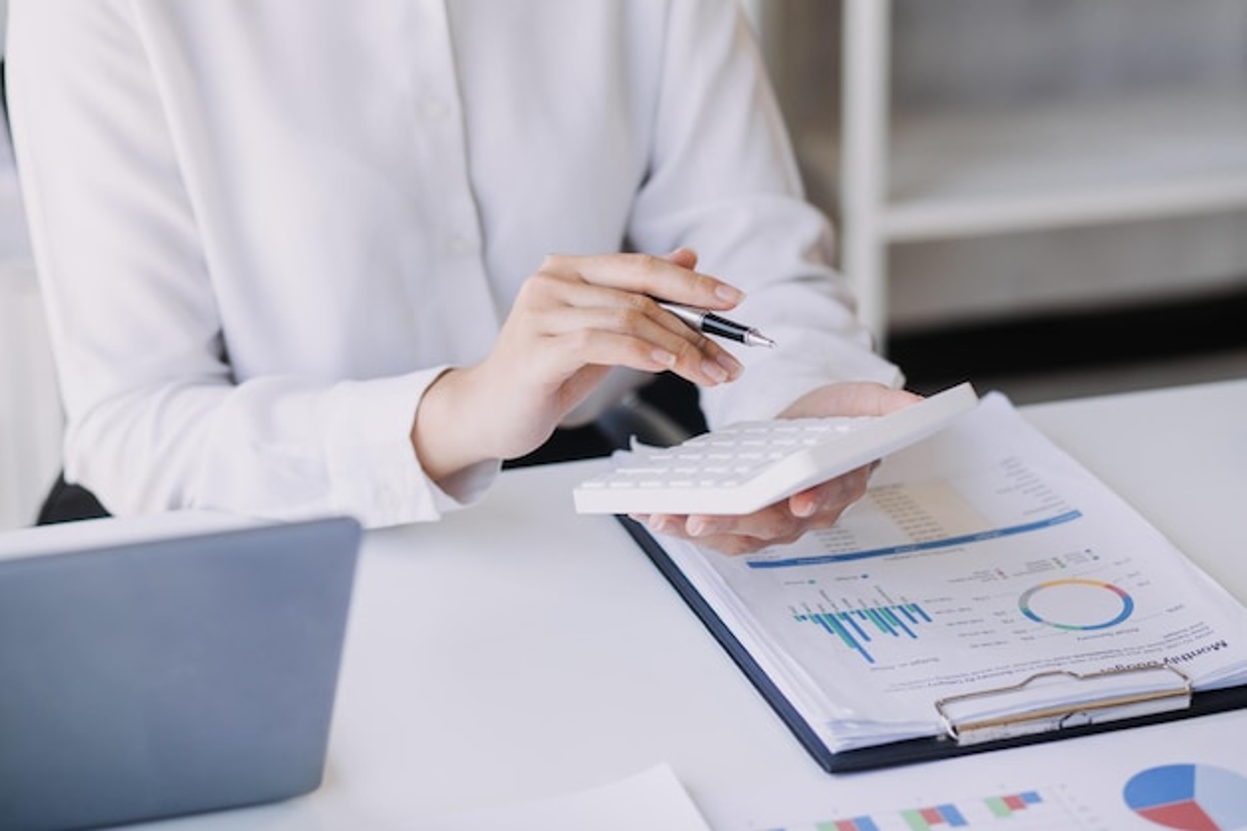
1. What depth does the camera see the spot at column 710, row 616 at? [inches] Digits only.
45.3
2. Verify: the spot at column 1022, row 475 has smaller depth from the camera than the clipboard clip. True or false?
False
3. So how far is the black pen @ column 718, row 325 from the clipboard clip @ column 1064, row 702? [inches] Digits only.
9.5
